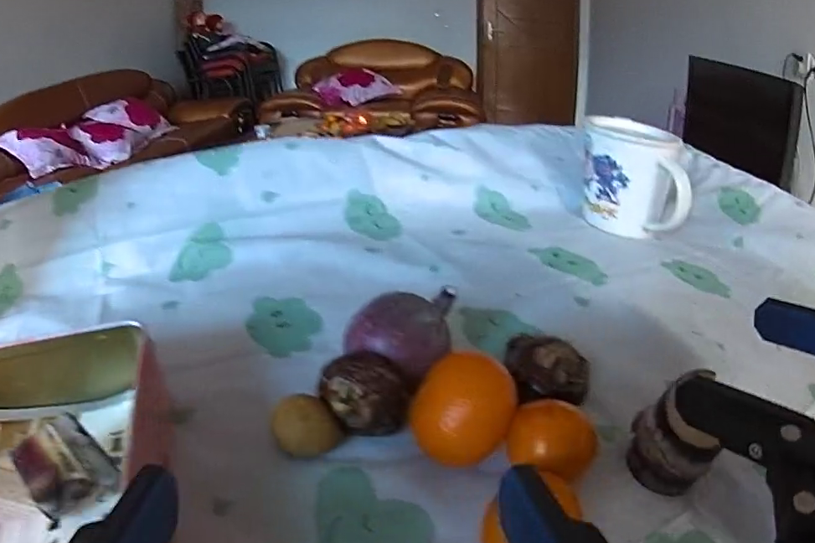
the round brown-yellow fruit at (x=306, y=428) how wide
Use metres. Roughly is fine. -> Around 0.03 metres across.
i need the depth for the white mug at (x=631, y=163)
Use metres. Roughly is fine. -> About 0.36 metres from the camera.
